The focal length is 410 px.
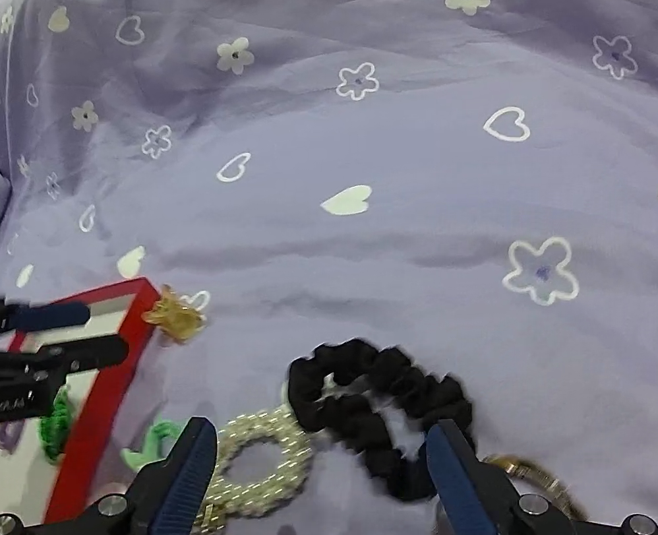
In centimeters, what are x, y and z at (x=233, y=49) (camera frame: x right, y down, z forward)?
(-10.0, -24.0, 38.9)

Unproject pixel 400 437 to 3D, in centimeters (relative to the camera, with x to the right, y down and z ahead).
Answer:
(3.2, 7.5, 16.8)

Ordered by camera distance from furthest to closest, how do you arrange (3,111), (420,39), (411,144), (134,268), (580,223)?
(3,111) → (134,268) → (420,39) → (411,144) → (580,223)

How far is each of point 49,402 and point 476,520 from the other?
0.177 meters

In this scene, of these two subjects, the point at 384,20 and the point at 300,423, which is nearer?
the point at 300,423

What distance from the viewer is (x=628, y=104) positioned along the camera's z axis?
24.7 cm

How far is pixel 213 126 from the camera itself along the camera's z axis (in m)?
0.419

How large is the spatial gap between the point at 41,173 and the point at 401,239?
1.967 feet

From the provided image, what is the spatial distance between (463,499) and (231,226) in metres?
0.286

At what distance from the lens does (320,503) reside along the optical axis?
0.158 meters

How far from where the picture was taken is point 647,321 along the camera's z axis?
15.3 centimetres

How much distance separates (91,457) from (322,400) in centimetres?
16.8

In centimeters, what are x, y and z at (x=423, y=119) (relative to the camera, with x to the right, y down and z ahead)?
(7.8, -12.4, 31.5)

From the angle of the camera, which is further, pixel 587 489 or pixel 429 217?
pixel 429 217

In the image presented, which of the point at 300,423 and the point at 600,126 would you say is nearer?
the point at 300,423

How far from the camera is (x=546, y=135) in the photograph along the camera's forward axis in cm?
26.4

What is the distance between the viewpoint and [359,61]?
36.0cm

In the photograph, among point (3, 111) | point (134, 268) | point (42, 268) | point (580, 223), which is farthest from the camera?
point (3, 111)

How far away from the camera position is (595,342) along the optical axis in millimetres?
160

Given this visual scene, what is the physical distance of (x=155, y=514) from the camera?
0.215 feet

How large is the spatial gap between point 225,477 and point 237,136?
32.8 centimetres

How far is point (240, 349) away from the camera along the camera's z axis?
242mm

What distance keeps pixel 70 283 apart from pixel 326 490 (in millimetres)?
395
